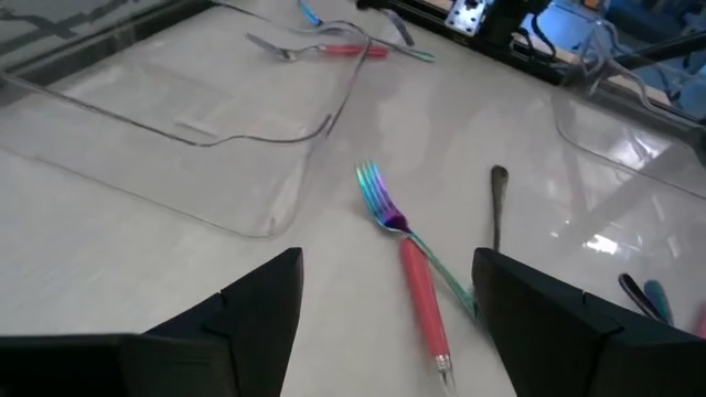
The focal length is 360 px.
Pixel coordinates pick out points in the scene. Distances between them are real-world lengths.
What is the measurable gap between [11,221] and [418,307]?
29.6cm

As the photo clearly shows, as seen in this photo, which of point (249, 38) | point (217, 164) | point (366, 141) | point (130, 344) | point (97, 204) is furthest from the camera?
point (249, 38)

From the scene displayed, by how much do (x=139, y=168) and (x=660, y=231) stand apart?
1.929ft

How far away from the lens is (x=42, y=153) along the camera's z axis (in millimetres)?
285

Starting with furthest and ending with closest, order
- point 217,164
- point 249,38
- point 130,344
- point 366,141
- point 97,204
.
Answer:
1. point 249,38
2. point 366,141
3. point 217,164
4. point 97,204
5. point 130,344

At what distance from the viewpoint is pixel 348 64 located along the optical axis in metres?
0.495

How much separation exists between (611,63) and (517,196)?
32.9 centimetres

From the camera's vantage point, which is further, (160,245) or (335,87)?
(335,87)

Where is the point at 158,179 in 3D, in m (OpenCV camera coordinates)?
(-0.167, -0.020, 0.299)

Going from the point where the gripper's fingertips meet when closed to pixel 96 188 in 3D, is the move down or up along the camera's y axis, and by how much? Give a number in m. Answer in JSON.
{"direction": "up", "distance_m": 0.030}

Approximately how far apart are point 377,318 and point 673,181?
21.06 inches

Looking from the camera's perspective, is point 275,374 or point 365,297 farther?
point 365,297

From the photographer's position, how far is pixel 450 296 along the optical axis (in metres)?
0.301

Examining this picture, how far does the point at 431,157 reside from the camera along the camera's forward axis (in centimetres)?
41.9

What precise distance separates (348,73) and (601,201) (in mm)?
369

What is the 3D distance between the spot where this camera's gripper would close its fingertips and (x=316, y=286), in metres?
0.175

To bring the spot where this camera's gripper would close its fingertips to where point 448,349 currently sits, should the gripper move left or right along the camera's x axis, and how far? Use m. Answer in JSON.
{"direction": "right", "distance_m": 0.057}

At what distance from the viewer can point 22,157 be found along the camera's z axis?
10.95 inches

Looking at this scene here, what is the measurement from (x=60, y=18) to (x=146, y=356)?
45.1 centimetres

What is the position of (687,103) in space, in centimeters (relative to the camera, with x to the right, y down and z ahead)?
(55.4, -16.6, 59.1)

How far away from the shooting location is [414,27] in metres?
0.630

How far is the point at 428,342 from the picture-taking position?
0.260 m

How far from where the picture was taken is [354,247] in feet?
1.011

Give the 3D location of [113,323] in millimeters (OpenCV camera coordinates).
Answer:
(-150, 75, 219)

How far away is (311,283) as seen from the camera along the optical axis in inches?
10.81

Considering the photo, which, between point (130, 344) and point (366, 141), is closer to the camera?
point (130, 344)

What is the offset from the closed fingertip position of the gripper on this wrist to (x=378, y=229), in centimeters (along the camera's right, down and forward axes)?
(1.1, 0.6, 21.9)
